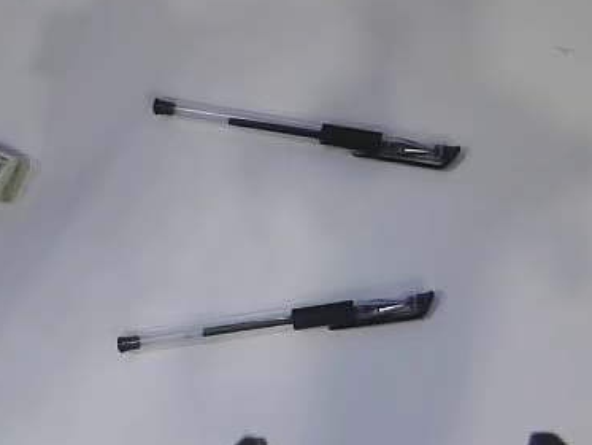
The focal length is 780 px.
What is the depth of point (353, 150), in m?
0.38
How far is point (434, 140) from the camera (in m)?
0.38
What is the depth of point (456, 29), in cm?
38.9
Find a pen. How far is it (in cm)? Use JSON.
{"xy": [367, 142], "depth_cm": 37.8}
